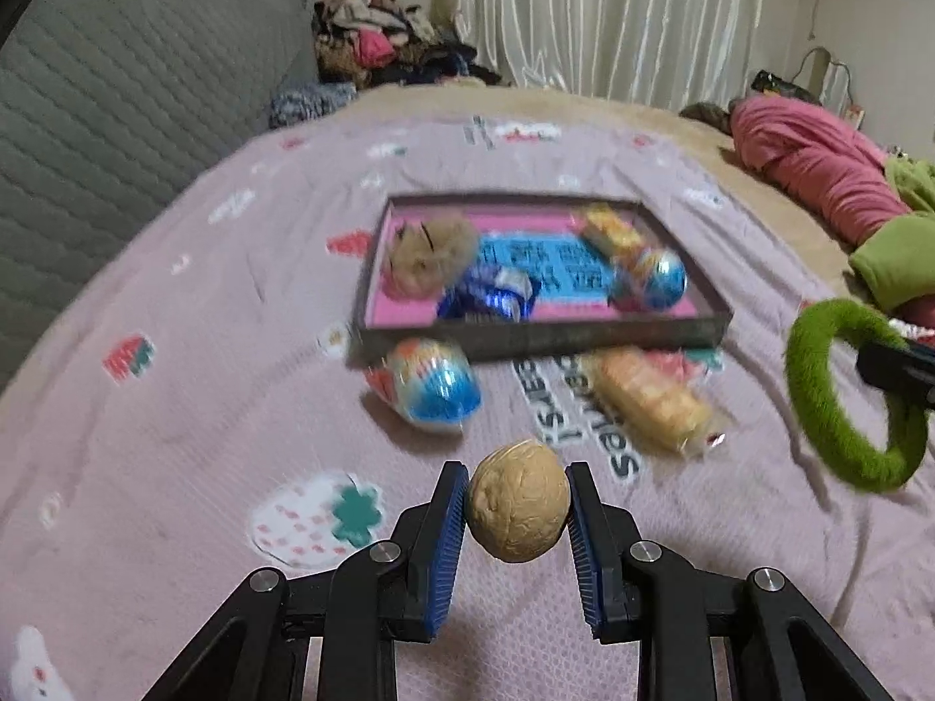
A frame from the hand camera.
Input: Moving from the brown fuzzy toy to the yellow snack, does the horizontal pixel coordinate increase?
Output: Yes
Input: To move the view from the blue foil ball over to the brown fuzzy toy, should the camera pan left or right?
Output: Left
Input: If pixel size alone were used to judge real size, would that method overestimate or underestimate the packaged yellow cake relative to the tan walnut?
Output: Underestimate
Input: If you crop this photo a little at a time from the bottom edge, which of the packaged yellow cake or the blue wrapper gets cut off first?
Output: The packaged yellow cake
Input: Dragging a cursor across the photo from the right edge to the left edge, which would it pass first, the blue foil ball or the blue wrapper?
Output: The blue foil ball
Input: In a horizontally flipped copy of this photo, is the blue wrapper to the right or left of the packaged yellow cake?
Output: Right
